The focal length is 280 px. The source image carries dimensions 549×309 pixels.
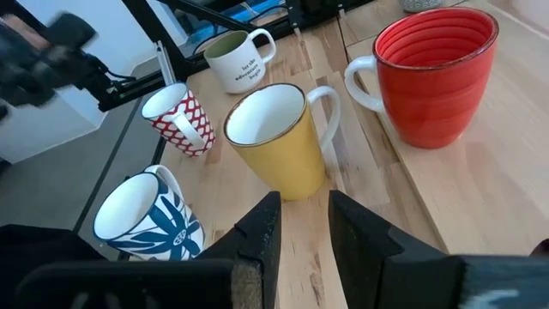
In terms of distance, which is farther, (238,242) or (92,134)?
(92,134)

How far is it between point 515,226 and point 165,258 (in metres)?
0.329

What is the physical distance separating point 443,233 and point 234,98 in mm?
449

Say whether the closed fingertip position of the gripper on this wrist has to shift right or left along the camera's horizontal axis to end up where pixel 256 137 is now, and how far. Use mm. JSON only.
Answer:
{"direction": "left", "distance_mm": 37}

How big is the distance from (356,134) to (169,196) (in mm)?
252

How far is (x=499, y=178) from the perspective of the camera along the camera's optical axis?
23.3 centimetres

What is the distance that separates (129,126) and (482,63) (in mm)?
2950

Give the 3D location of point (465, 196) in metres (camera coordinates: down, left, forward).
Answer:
(0.035, -0.158, 0.235)

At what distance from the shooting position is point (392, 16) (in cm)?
54.7

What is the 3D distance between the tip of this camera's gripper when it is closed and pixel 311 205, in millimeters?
234

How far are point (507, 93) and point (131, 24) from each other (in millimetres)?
3744

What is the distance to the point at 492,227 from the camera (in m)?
0.213

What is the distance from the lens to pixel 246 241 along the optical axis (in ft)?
0.216

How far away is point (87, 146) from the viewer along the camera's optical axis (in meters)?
2.709

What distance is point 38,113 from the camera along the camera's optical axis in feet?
8.713

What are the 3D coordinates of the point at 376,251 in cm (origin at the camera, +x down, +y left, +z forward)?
(2.2, -2.2, 6.4)

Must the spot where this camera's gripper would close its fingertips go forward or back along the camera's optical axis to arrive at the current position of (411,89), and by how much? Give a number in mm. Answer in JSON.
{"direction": "forward", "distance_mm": 107}

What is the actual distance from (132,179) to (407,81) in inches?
11.92

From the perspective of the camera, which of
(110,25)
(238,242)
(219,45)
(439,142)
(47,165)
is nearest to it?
(238,242)

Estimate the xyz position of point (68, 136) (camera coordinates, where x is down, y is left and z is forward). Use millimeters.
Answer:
(-193, 2213, 2888)

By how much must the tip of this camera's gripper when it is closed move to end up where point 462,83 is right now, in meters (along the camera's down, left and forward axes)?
(-0.071, -0.124, 0.094)

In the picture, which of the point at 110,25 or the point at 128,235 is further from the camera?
the point at 110,25

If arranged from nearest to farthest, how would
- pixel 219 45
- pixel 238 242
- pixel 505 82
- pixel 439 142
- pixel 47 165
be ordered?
pixel 238 242 < pixel 439 142 < pixel 505 82 < pixel 219 45 < pixel 47 165

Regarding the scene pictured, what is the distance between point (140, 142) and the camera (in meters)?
2.376

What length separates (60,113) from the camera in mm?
2688

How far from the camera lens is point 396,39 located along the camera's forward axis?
25.1cm
